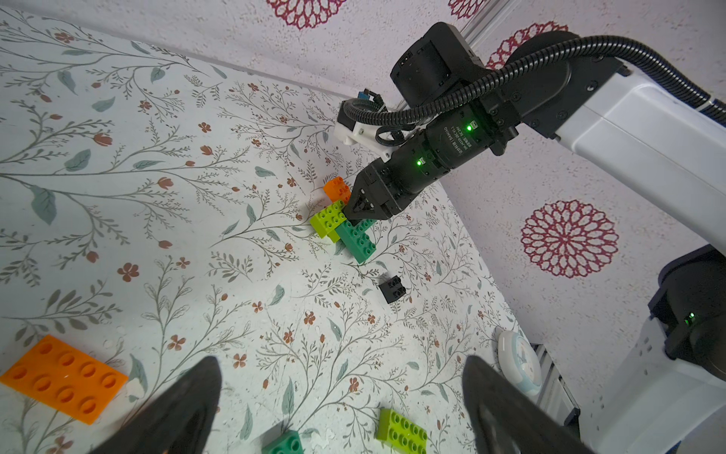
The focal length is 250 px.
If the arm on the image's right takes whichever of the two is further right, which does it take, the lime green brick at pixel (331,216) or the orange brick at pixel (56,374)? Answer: The lime green brick
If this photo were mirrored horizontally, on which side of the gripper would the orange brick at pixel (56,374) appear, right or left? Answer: Right
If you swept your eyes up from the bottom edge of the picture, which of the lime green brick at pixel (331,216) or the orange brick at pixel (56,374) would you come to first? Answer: The orange brick
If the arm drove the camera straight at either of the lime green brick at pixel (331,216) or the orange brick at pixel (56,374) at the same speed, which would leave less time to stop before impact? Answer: The orange brick
